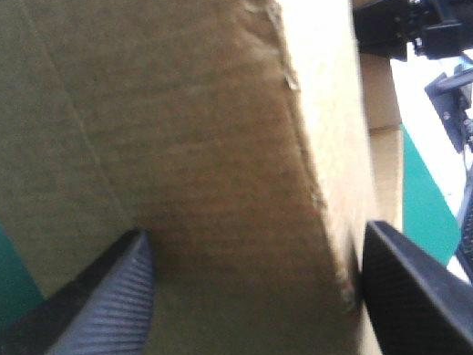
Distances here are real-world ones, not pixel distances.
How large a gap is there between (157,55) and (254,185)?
35 mm

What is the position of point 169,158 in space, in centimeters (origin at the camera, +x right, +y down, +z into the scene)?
(-1.5, -0.4, 10.5)

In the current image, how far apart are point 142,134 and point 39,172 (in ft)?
0.117

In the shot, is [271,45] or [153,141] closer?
[271,45]

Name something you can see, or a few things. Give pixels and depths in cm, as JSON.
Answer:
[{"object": "box", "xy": [164, 108], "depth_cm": 9.9}]

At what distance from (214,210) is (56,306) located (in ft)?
0.127

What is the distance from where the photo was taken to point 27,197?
0.419ft

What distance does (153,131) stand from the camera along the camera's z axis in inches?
4.04

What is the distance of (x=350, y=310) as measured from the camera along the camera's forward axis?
112mm

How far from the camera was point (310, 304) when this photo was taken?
0.112 m

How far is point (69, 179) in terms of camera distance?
11.9 cm

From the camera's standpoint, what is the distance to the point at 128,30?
0.303ft

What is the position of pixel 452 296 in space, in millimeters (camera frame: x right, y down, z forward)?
(38, 21, 82)

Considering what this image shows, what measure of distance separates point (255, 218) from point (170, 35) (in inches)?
1.77

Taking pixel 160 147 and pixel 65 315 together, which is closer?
pixel 65 315

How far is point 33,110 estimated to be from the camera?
0.111 metres

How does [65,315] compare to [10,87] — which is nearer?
[65,315]

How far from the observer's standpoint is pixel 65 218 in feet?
0.416
